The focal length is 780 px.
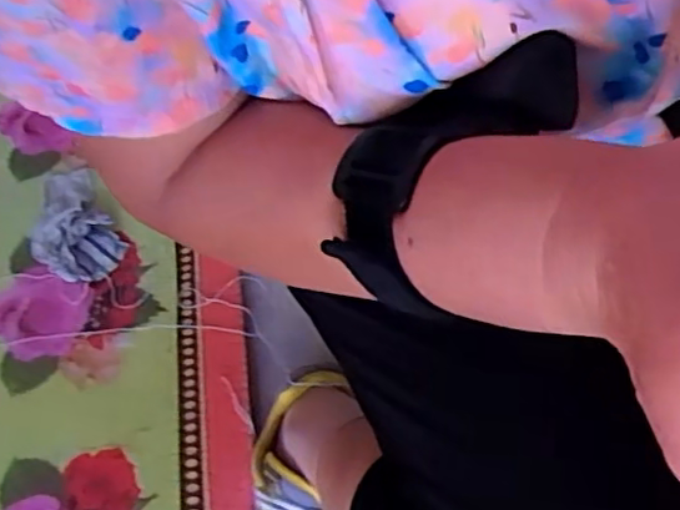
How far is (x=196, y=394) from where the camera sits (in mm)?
665

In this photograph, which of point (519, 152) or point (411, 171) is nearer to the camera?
point (519, 152)

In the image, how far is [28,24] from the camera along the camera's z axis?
257 mm

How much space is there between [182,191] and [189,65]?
5.8cm

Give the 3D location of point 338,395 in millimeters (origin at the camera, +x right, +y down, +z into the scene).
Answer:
(-1, 109, 603)

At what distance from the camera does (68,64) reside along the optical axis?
10.65 inches

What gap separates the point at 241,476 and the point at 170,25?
1.466 ft

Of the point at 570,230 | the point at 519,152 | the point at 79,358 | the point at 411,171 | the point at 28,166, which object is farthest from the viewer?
the point at 28,166

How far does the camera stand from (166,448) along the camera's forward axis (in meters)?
0.642

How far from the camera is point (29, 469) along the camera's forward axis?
65.6 centimetres

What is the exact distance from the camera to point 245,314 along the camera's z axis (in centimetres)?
71.1

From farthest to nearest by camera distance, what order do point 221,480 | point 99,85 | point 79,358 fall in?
1. point 79,358
2. point 221,480
3. point 99,85

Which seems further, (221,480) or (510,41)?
(221,480)

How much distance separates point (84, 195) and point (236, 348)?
0.787 ft

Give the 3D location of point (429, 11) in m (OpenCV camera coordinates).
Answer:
(0.029, -0.077, 0.249)

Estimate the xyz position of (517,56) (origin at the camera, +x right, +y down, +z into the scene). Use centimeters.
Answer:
(5.9, -6.6, 26.0)

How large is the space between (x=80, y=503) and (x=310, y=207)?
1.489 feet

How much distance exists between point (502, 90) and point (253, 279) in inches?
19.58

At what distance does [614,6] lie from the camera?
25.8 centimetres

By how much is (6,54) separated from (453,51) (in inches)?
6.09

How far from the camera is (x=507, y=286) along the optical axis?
22.1 cm

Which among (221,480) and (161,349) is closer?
(221,480)

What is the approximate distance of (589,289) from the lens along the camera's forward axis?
7.75 inches
